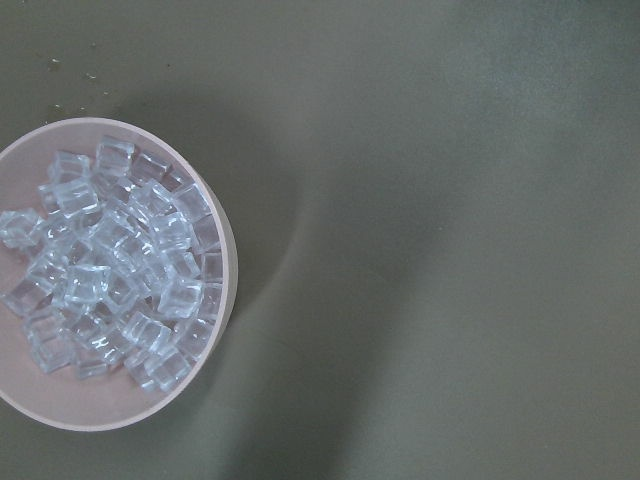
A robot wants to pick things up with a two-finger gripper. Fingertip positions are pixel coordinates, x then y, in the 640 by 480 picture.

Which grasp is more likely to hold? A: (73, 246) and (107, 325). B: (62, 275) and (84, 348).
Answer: A

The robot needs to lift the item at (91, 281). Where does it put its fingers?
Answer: [[76, 249], [93, 324]]

